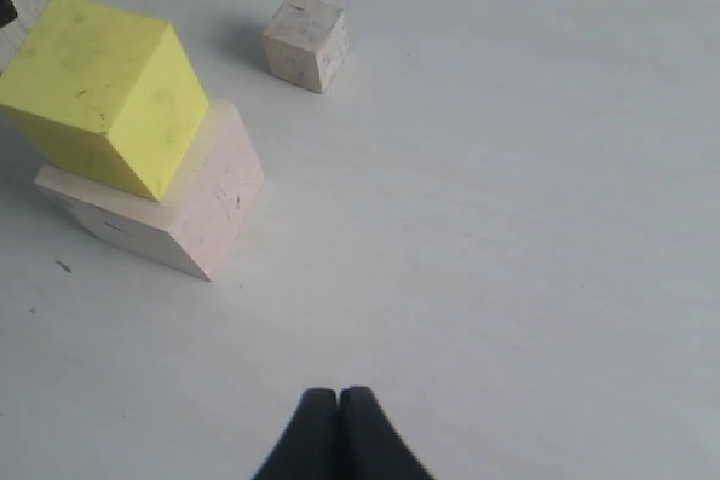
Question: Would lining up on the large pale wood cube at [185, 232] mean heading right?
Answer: No.

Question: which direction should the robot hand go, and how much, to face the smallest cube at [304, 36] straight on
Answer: About 15 mm to the left and 79 mm up.

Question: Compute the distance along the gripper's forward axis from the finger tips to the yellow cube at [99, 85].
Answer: The yellow cube at [99, 85] is 160 mm ahead.

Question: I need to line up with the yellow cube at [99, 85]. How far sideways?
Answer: I'd say 96 mm to the left.

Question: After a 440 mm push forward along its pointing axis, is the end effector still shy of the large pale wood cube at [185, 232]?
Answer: No.

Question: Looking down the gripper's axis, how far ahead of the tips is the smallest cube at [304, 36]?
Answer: Around 302 mm to go.

